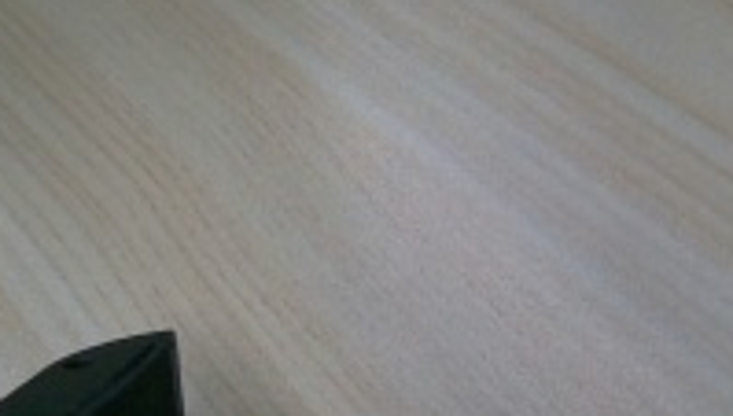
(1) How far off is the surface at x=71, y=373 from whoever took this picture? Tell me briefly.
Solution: Depth: 7.3 centimetres.
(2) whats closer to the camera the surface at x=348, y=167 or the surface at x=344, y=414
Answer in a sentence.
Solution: The surface at x=344, y=414 is nearer.
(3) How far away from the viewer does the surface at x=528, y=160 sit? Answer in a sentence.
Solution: The camera is 12.0 centimetres from the surface at x=528, y=160.
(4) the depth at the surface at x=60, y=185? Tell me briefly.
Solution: 12.9 centimetres, roughly.
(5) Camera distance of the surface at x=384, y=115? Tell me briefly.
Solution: Roughly 12.8 centimetres.
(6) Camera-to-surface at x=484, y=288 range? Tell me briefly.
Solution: 10.9 centimetres or so.
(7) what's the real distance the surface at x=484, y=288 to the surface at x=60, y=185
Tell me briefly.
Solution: 6.6 centimetres or so.
